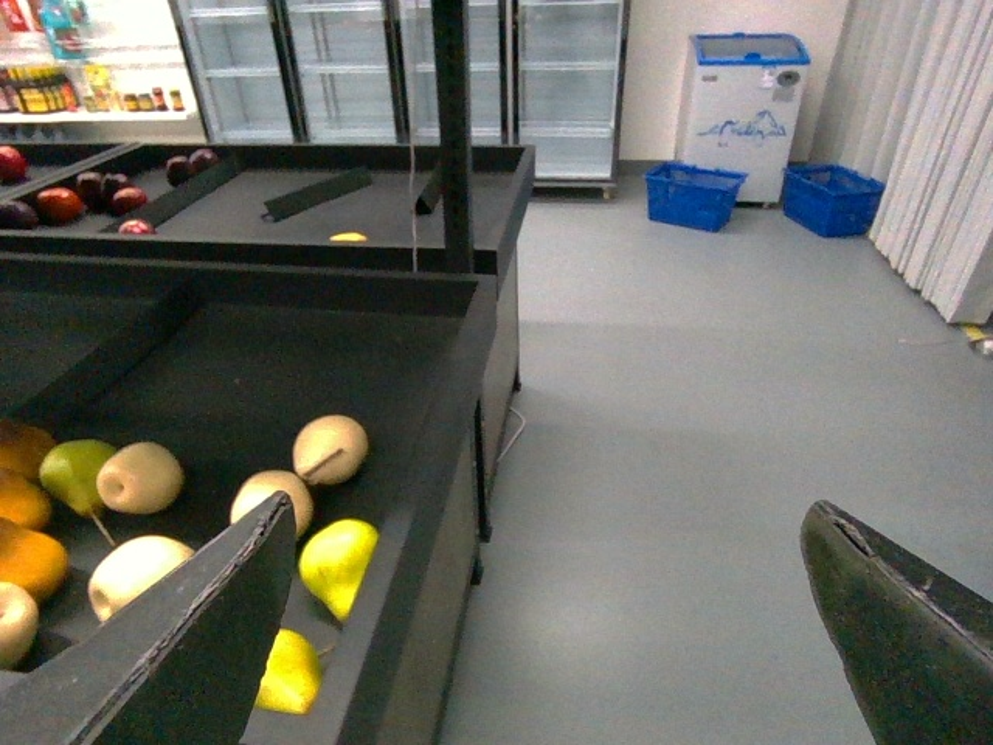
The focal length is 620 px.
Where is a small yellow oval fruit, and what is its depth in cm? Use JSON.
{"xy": [332, 443], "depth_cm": 69.4}
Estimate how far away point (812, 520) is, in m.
0.098
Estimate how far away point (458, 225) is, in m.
0.940
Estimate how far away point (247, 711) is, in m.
0.086
